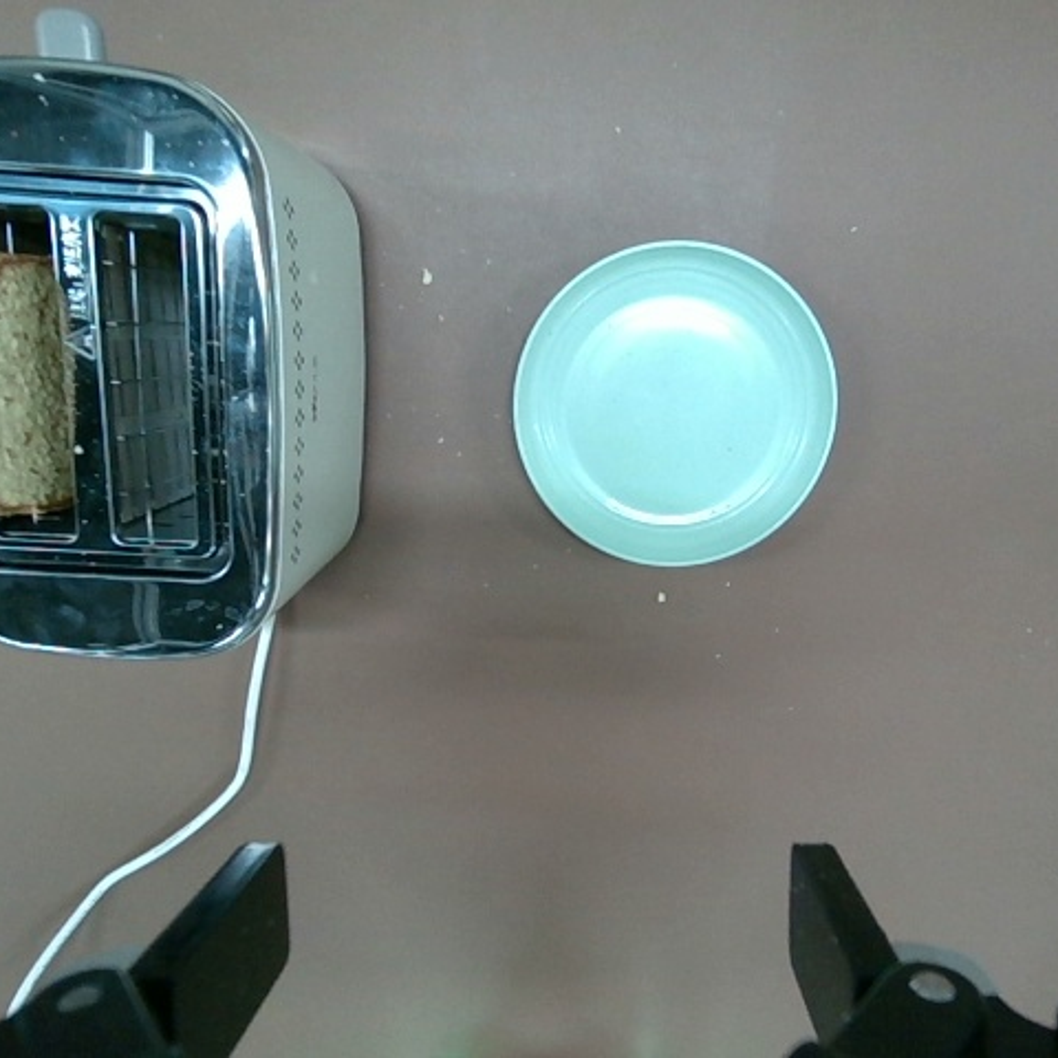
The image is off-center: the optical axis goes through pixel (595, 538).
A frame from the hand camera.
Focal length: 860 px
[request] How many millimeters is the toaster from the camera along each axis? The axes are x right, y down, z forward; give signed x, y, z.
[reply] [-159, -120, 341]
